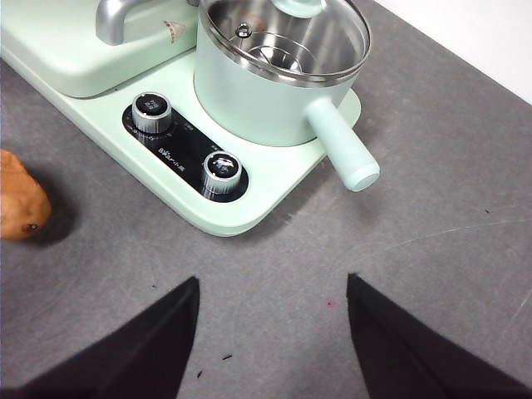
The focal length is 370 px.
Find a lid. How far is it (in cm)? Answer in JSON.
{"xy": [303, 43], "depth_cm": 37.5}
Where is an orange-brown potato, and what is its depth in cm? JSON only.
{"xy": [27, 208], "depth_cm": 28.7}
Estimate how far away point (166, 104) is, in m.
0.34
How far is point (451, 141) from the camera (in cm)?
53.0
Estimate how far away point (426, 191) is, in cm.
46.7
